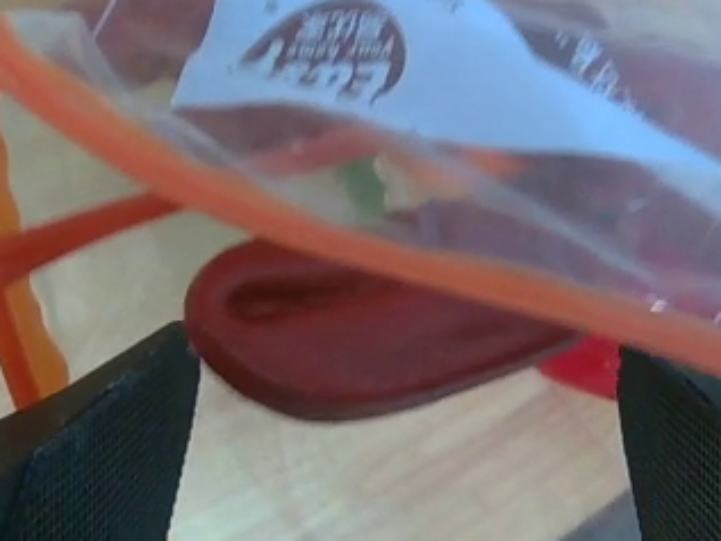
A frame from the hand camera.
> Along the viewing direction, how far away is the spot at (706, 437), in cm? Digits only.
10.4
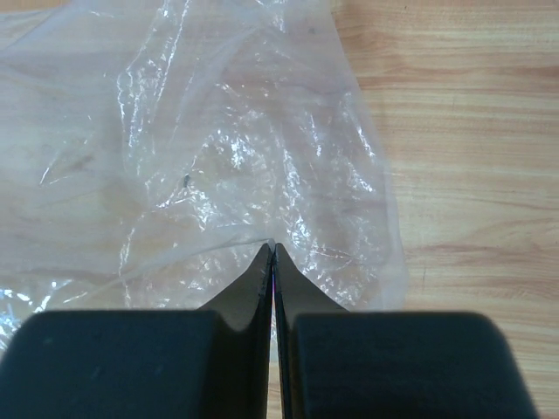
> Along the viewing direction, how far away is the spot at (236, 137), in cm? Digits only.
19.7
